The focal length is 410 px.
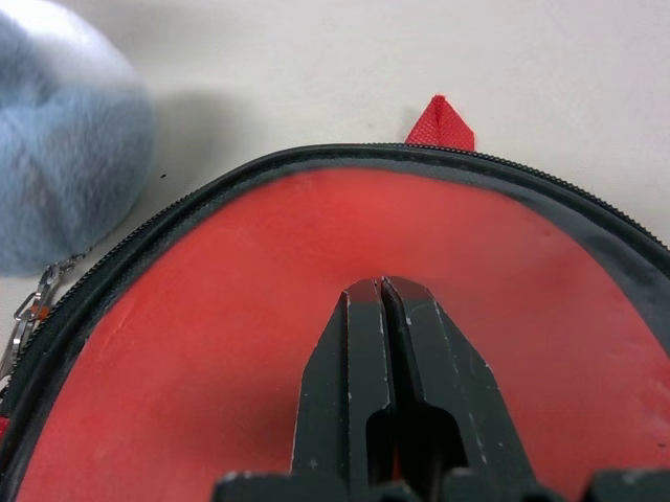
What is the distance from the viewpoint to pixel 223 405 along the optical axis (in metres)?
0.096

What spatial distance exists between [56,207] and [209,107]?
0.071 meters

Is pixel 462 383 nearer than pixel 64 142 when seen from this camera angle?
Yes

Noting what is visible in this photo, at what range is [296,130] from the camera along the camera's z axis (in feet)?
0.504

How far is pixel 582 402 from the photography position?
0.092 m

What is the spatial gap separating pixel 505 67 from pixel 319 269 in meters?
0.113

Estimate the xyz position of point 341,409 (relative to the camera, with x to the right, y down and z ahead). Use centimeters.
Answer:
(0.2, 2.3, 6.0)

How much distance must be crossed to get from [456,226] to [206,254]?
2.77 inches

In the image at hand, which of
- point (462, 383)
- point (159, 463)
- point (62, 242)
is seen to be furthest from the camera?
point (62, 242)

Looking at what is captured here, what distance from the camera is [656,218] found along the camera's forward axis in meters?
0.129

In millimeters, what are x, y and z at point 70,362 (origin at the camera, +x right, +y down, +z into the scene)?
(-64, 28, 101)

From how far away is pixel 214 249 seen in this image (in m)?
0.114

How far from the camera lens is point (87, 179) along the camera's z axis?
0.383ft

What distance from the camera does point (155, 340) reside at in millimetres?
103

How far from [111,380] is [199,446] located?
0.028 meters

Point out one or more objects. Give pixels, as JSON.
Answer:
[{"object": "short chain", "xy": [30, 304]}]

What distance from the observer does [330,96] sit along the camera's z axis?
0.158 m

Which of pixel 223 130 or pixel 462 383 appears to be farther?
pixel 223 130
